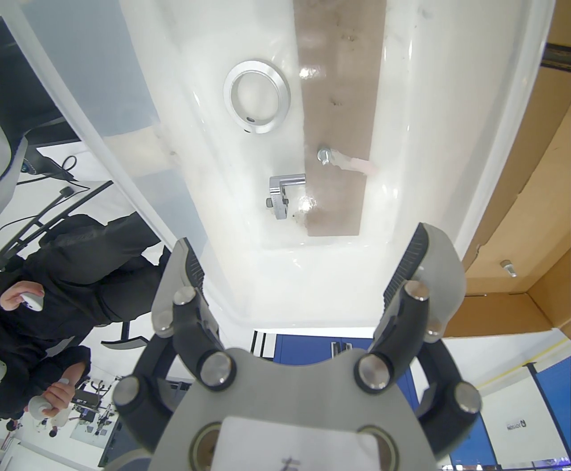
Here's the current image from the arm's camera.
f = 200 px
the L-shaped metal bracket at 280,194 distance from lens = 0.211 meters
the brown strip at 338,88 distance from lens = 0.158 meters
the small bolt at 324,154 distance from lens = 0.192 meters
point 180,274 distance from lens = 0.091 meters
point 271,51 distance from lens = 0.143 meters
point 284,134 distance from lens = 0.182 meters
